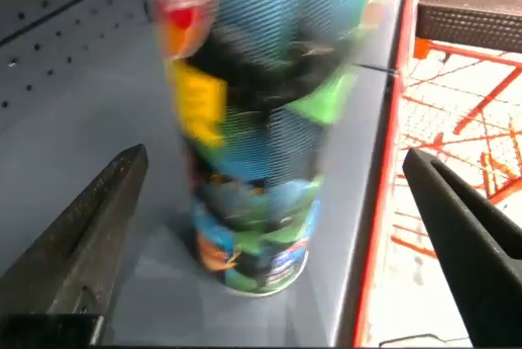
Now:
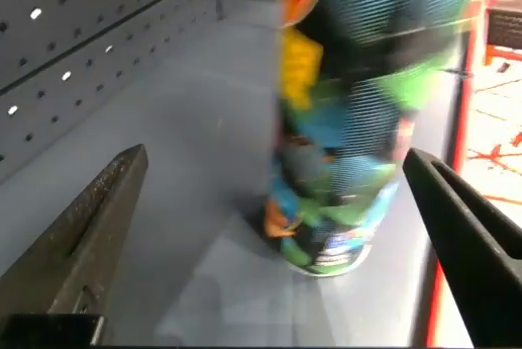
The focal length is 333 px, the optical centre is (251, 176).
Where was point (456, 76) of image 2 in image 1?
[385, 74]
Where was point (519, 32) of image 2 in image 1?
[450, 26]
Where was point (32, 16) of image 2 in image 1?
out of view
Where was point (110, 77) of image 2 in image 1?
[20, 90]
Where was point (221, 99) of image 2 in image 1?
[147, 109]
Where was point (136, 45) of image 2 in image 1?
[50, 53]
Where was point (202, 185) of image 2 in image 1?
hidden
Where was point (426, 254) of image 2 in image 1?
[355, 263]
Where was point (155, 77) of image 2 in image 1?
[75, 87]
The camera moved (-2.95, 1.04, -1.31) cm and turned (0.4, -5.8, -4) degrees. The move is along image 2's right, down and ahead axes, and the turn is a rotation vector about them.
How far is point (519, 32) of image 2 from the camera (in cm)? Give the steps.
Match in image 1: (450, 26)
Lens distortion: small
Without the rotation = (450, 26) rotated by (-0.4, 5.8, 4) degrees = (509, 35)
Disparity in x = 509 - 519 = -10 px
Pixels from centre = 509 - 251 = 258 px
Depth = (focal length * move right - pixels from centre * move ahead) / disparity = (333 * (-2.95) - 258 * (-1.31)) / (-10) = (-982.35 - (-337.98)) / (-10) = -644.37 / (-10) = 64.4 cm
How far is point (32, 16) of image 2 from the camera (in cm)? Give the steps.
Match in image 1: out of view, so can't triangulate
Depth: about 23.6 cm
